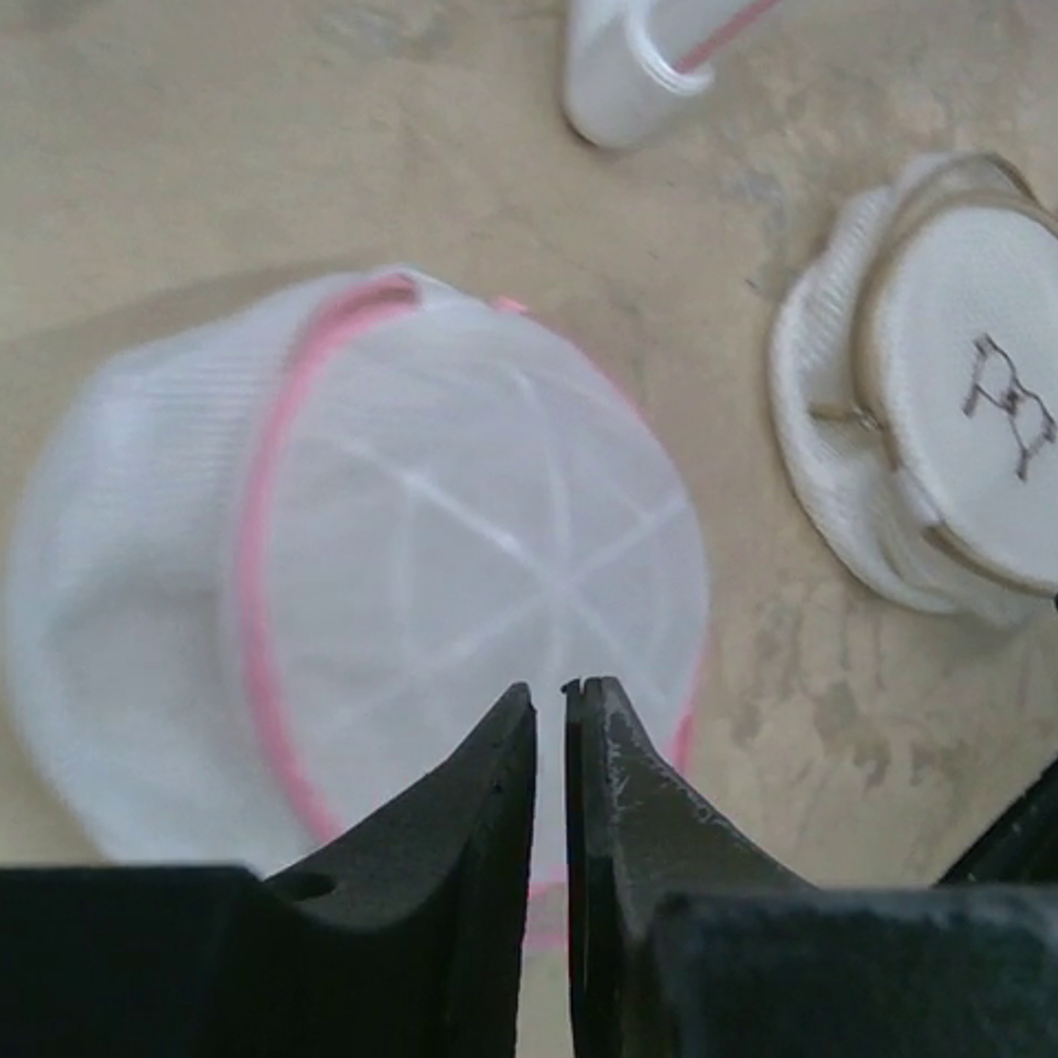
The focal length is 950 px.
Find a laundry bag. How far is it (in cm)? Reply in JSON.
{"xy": [358, 523], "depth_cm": 21.0}
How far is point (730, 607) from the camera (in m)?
0.336
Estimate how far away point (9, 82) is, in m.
0.225
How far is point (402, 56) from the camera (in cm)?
28.5
